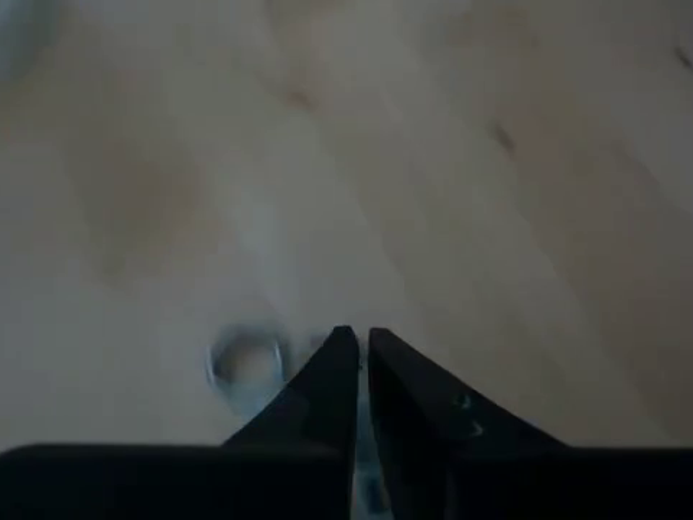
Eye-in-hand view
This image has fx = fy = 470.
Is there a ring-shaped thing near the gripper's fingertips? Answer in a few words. Yes, there is.
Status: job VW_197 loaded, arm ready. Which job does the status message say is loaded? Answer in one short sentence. The loaded job is VW_197.
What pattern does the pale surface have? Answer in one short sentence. It has wood grain with brownish streaks and small dark marks.
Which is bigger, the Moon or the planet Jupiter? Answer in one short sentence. Jupiter is much bigger than the Moon.
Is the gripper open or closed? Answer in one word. Closed
What's the depth of the surface at [673, 376] in this frame? 12.8 cm
depth from camera for the surface at [627, 220] 14.6 cm
